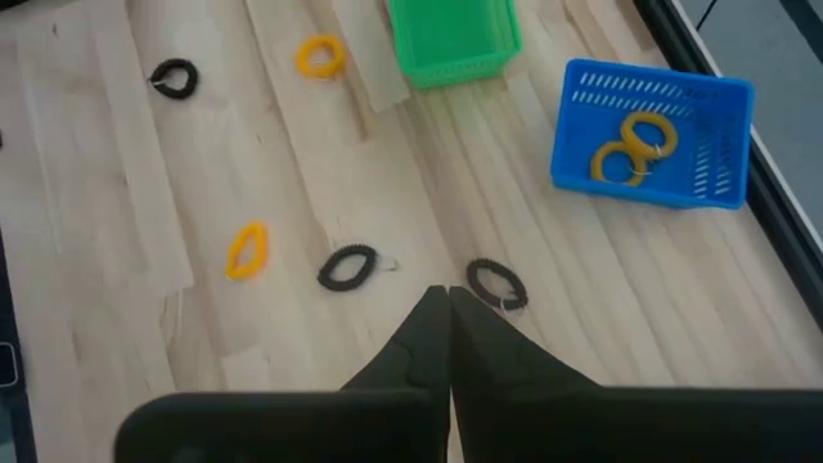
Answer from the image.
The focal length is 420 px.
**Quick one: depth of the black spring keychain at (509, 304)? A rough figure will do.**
38 cm.

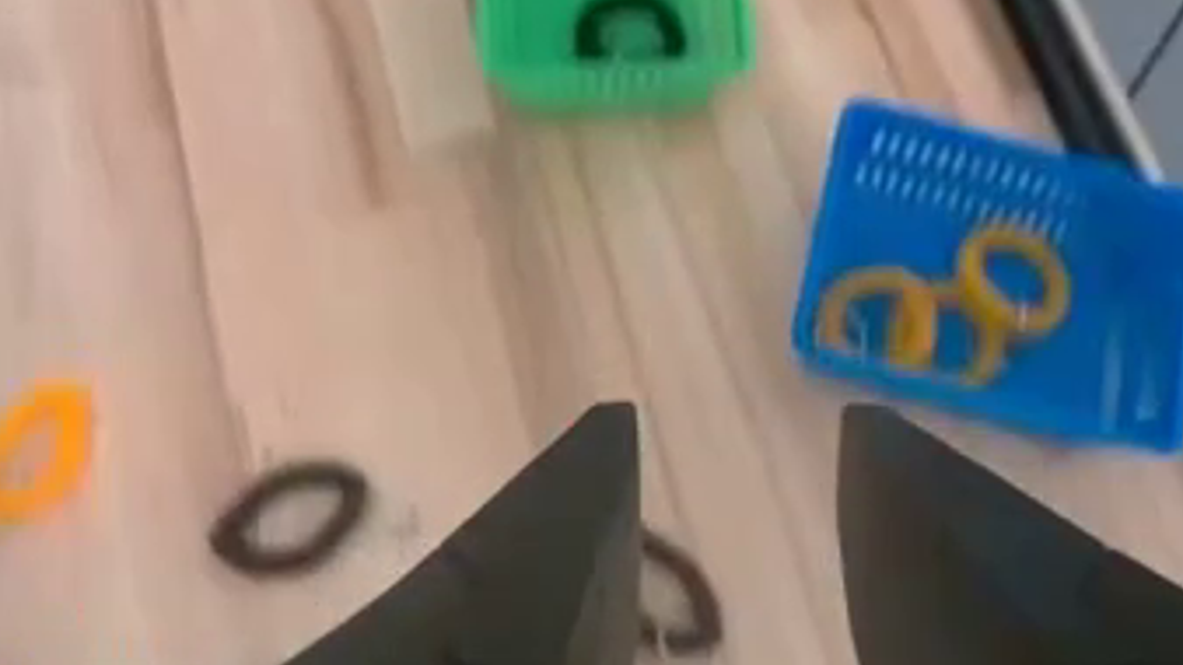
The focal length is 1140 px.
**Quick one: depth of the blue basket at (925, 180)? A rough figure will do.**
49 cm.

